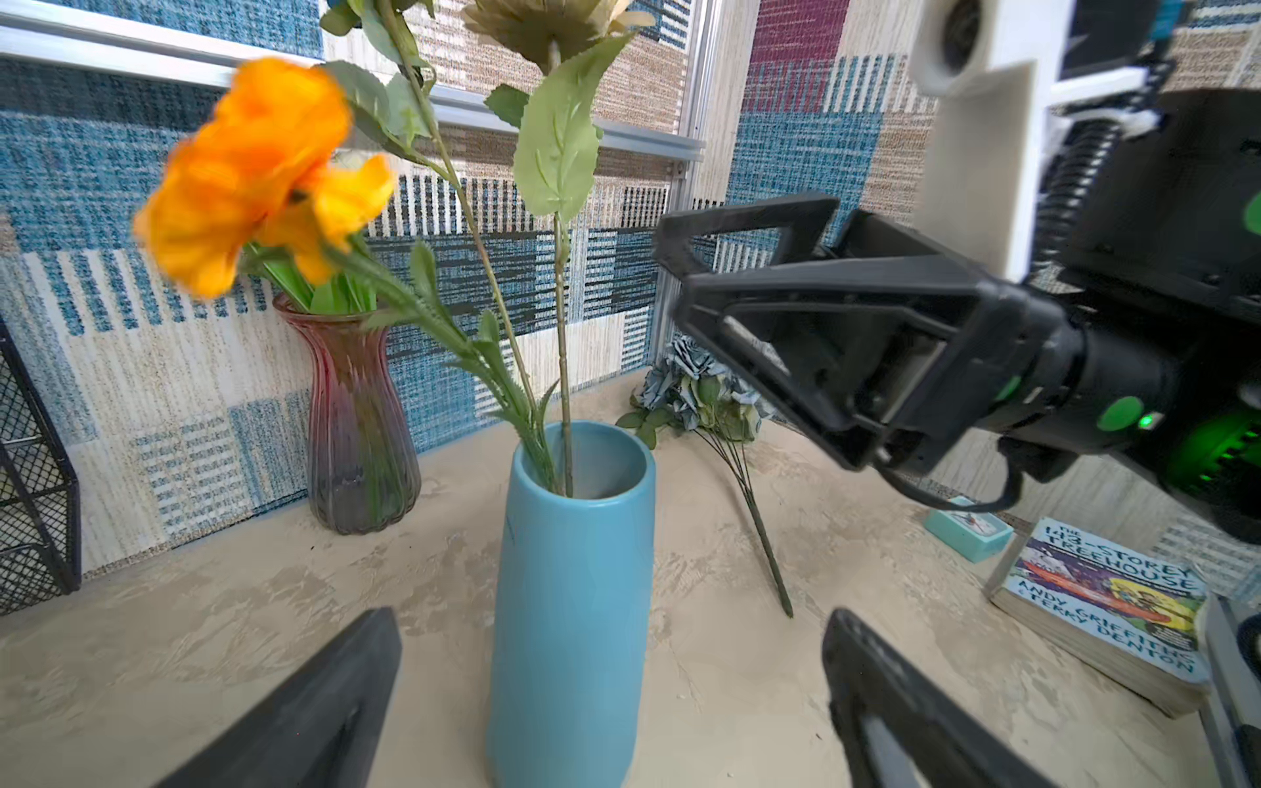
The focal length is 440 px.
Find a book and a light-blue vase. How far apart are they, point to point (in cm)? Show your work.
Book: at (1114, 603), depth ~ 43.0 cm
Light-blue vase: at (575, 556), depth ~ 19.3 cm
Gap across the image ~ 52.6 cm
Depth gap = 43.0 - 19.3 = 23.7 cm
Total distance = sqrt(gap across the image**2 + depth gap**2) = sqrt(52.6**2 + 23.7**2) = 57.7 cm
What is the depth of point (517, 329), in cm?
66.5
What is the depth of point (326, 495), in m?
0.424
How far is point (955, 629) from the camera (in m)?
0.415
